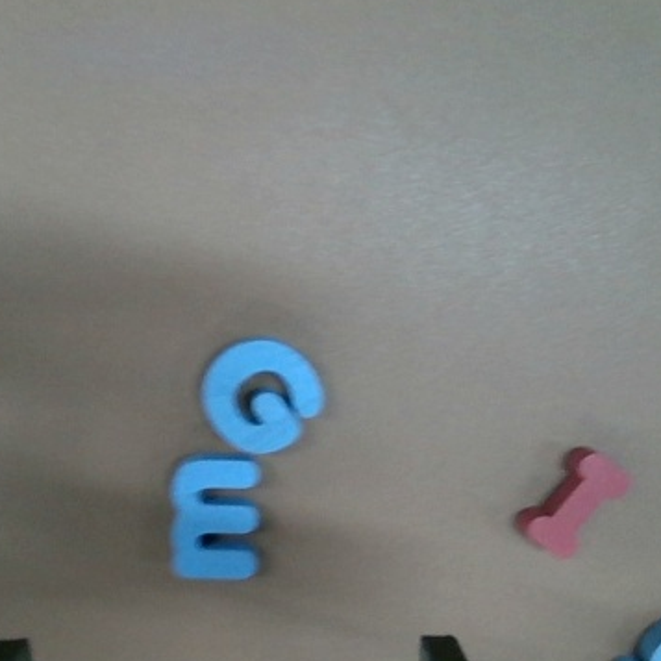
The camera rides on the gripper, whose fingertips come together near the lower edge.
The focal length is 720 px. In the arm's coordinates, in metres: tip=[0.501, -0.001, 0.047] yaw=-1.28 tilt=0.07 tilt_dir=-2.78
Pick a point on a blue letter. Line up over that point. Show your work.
Blue letter: at (267, 428)
Going straight down, the gripper lands at: (234, 567)
Error right in the image ≈ 0.010 m
Error up in the image ≈ 0.041 m
Image right, in the arm's axes = (cos(yaw), sin(yaw)) = (cos(-1.28), sin(-1.28)) = (0.287, -0.958)
Image up, in the arm's axes = (-sin(yaw), cos(yaw)) = (0.958, 0.287)
Move = error right × image right + error up × image up = 0.010 × (0.287, -0.958) + 0.041 × (0.958, 0.287) = (0.042, 0.002) m
Goal = tip + move = (0.501, -0.001) + (0.042, 0.002) = (0.543, 0.001) m
Distance to move = √(0.042² + 0.002²) = 0.042 m
Lined up to begin with (within 0.02 m)? 0.042 ≥ 0.02, so no
